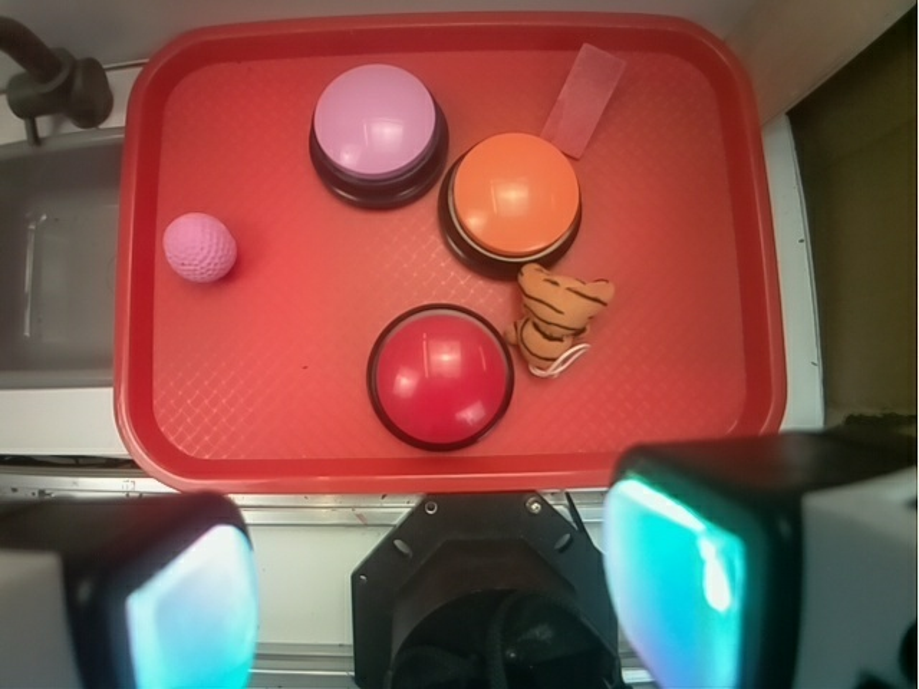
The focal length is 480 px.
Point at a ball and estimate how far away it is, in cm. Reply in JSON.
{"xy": [200, 246], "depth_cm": 26.5}
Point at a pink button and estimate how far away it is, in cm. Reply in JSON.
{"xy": [375, 134], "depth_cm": 26.8}
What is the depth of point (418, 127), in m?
0.269
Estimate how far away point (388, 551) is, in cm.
27.6
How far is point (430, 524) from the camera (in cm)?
27.9
